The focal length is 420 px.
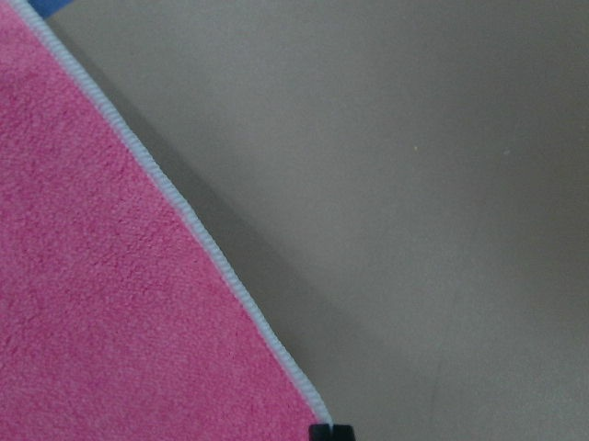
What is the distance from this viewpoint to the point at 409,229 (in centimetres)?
19.4

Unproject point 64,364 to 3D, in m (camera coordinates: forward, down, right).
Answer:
(0.169, 0.058, -0.092)

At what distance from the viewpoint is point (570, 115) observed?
0.196 m

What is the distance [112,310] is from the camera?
6.67 inches

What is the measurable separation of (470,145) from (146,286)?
15.4 centimetres

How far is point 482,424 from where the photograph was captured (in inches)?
7.90

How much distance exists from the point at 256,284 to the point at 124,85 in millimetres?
104

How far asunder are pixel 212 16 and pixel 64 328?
144mm

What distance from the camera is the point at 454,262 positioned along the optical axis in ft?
0.644

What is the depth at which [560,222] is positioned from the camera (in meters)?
0.199

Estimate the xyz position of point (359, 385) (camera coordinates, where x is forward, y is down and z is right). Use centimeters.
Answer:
(19.6, 7.7, 3.0)

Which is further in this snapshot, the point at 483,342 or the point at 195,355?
the point at 483,342

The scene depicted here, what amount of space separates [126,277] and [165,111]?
0.073 meters

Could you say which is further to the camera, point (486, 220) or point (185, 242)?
point (486, 220)

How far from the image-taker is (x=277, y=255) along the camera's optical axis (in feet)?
0.627

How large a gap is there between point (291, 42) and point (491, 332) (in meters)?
0.162

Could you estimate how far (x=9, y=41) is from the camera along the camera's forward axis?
0.555ft

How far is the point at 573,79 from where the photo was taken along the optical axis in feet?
0.643

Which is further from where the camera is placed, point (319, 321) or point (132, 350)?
point (319, 321)

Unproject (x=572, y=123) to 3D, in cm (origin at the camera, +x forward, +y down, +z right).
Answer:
(19.7, -4.4, 12.9)

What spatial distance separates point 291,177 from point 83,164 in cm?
8.6
